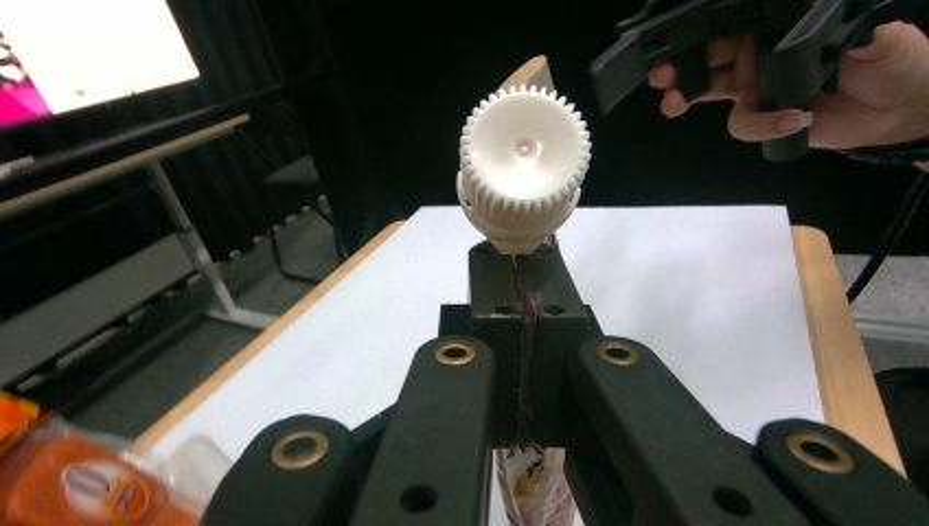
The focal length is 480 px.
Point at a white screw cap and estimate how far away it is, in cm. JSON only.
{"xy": [524, 174], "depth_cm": 8.5}
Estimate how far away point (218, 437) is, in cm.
41.1
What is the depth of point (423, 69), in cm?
138.0
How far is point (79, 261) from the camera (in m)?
1.581
